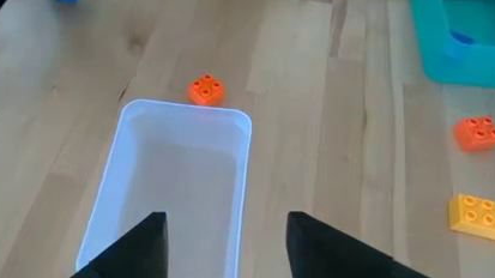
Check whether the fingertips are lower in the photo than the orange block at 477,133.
yes

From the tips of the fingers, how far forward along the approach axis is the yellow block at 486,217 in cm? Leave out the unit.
23.5

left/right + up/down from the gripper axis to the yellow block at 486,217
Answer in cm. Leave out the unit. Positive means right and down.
[26.7, 11.9]

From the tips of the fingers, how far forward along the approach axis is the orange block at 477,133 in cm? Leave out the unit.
31.1

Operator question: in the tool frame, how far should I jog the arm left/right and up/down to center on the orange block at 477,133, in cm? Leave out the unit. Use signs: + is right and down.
[29.4, 5.7]

